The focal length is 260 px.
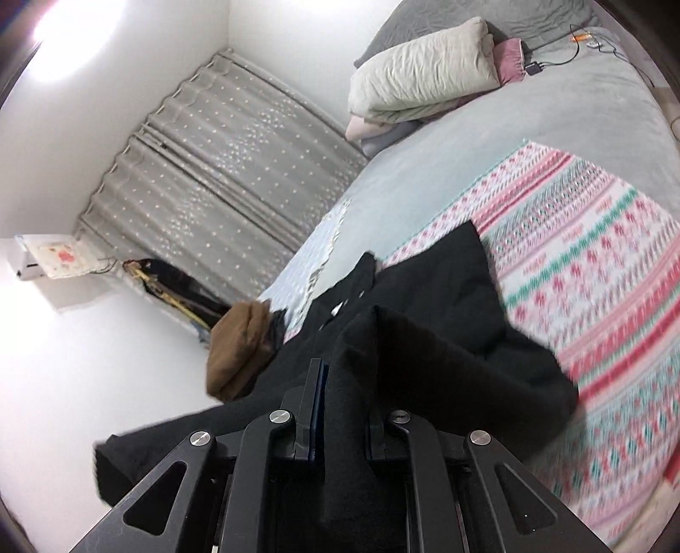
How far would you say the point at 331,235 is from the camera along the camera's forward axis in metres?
1.221

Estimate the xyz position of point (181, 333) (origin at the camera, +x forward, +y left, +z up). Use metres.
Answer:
(2.290, 1.587, -0.342)

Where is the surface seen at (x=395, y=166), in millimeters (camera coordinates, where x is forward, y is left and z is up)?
(1081, -249, 600)

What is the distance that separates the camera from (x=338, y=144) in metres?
2.595

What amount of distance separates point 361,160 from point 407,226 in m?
2.480

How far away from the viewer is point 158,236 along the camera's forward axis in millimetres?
2146

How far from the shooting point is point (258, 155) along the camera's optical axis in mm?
2334

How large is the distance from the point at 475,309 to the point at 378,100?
4.642 feet

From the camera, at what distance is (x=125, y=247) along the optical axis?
6.609 feet

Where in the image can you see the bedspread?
(595, 272)

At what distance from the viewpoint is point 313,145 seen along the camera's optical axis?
251.2cm

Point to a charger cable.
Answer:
(577, 48)

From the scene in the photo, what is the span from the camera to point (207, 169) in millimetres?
2161

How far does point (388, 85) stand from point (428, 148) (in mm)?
568

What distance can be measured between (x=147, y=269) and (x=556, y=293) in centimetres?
288.7

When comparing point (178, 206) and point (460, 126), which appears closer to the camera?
point (460, 126)

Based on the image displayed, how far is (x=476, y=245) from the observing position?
33.3 cm

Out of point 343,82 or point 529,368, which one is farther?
point 343,82

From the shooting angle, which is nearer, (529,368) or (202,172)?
(529,368)
